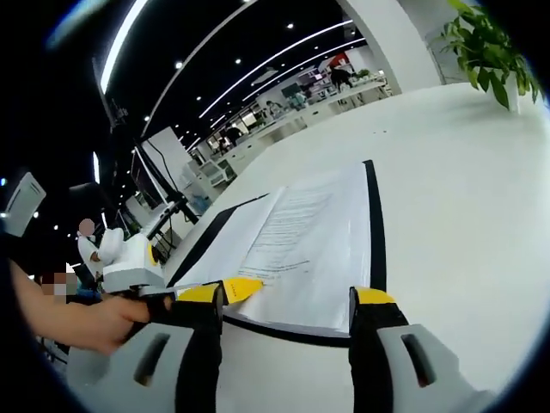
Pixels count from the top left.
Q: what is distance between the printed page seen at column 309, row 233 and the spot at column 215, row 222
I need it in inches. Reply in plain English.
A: Straight-line distance, the printed page seen at column 309, row 233 to the spot at column 215, row 222: 15.4 in.
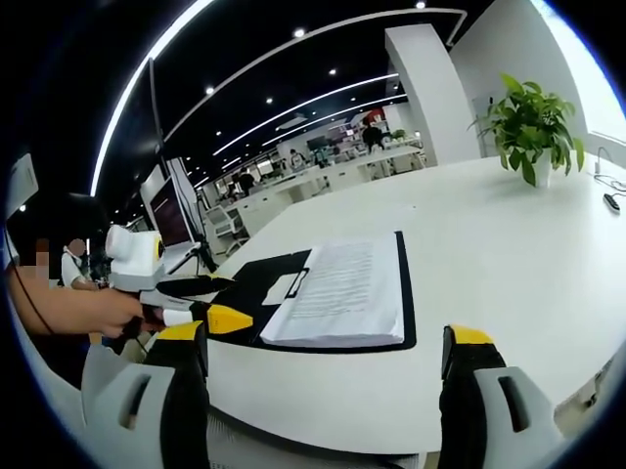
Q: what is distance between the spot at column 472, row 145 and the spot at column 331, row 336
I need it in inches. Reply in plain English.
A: Straight-line distance, the spot at column 472, row 145 to the spot at column 331, row 336: 122.6 in.
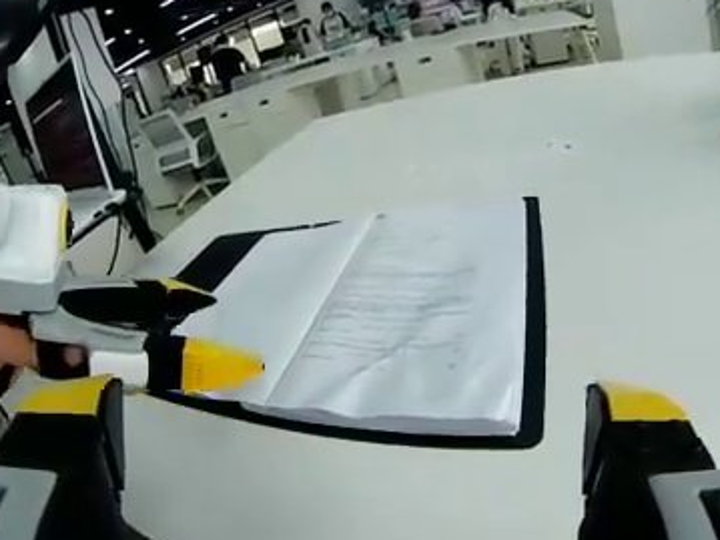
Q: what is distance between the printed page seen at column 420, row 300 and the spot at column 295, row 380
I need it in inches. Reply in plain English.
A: Straight-line distance, the printed page seen at column 420, row 300 to the spot at column 295, row 380: 4.9 in.
